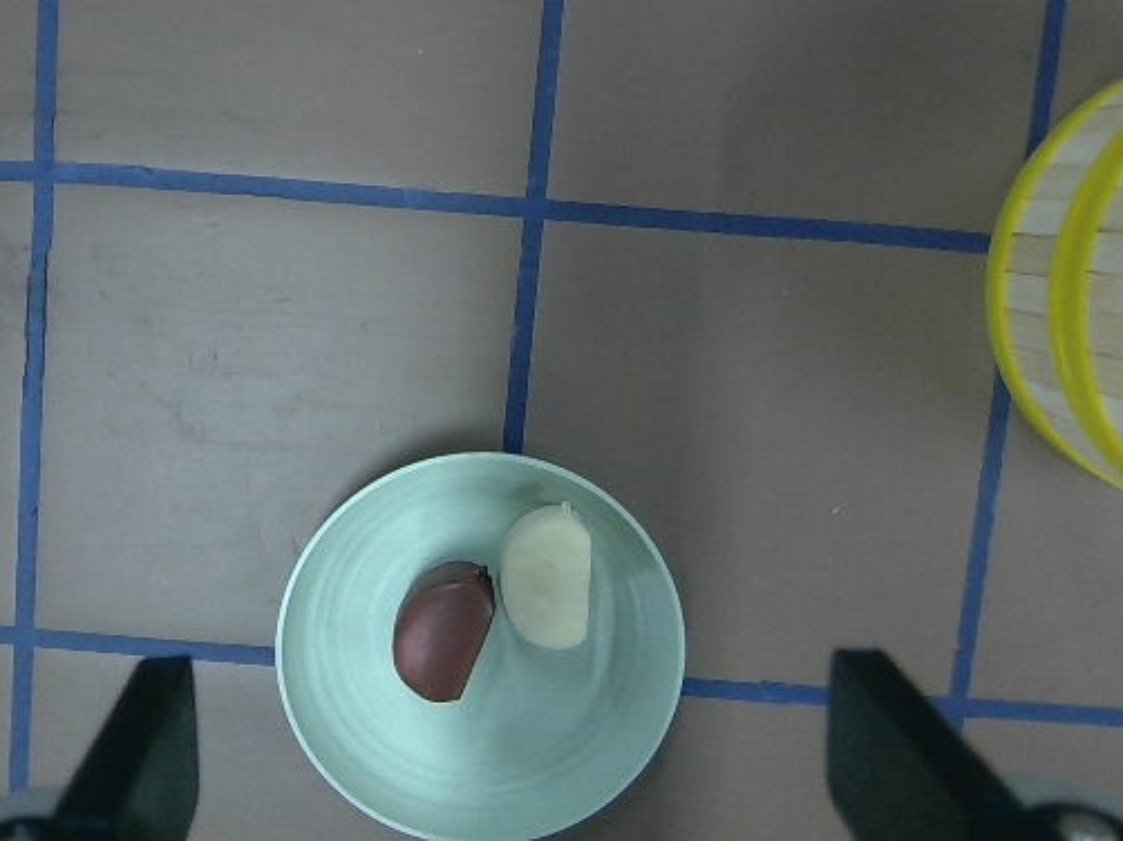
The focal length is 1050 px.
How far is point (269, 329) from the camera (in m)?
0.522
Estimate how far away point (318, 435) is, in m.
0.530
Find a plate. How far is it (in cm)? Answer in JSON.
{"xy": [549, 730], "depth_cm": 54.0}
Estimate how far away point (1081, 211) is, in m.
0.433
